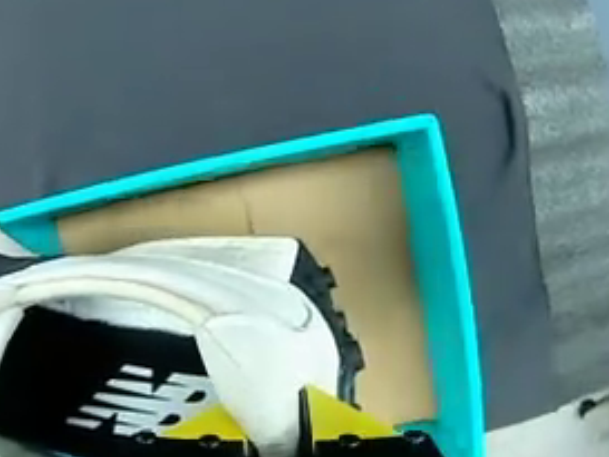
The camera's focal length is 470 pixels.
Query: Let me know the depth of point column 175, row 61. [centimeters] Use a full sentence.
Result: The distance between the lens and point column 175, row 61 is 42.9 cm.
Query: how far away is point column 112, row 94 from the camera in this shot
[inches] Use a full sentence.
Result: In this image, the depth of point column 112, row 94 is roughly 17.1 in.
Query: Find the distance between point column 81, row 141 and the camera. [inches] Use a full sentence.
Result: In camera coordinates, point column 81, row 141 has a depth of 17.3 in.
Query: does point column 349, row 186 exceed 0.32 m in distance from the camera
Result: Yes
